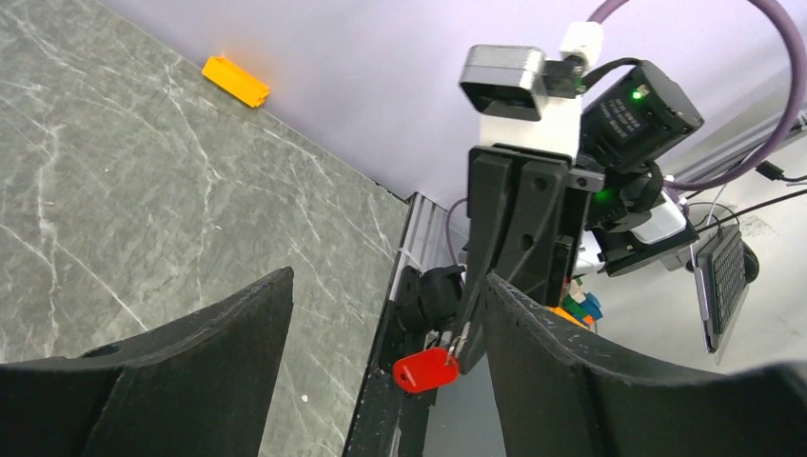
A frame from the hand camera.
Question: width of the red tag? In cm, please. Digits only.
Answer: 2.1

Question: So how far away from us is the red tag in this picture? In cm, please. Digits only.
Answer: 23.9

